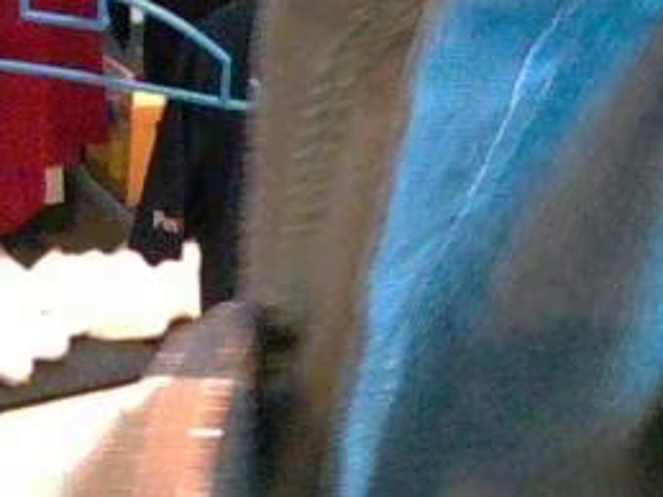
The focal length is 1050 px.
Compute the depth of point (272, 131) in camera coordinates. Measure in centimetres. Approx. 8.7 cm
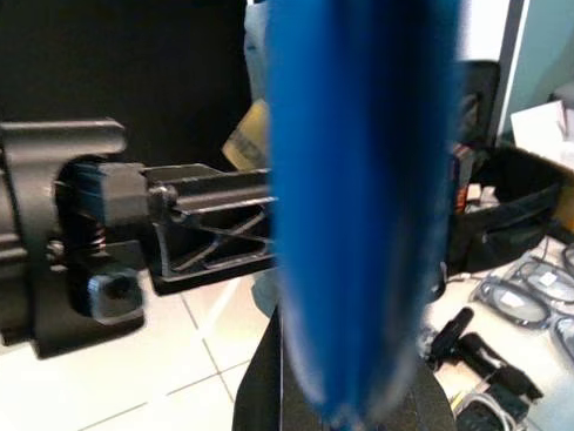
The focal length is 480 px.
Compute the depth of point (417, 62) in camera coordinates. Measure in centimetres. Approx. 4.8 cm
